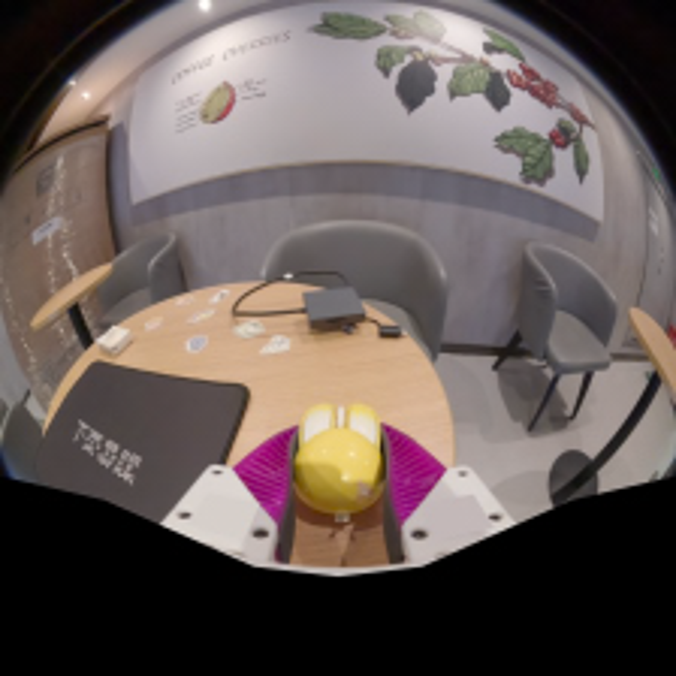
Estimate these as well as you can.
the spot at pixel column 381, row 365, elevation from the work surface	0.0 centimetres
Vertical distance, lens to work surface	18.7 centimetres
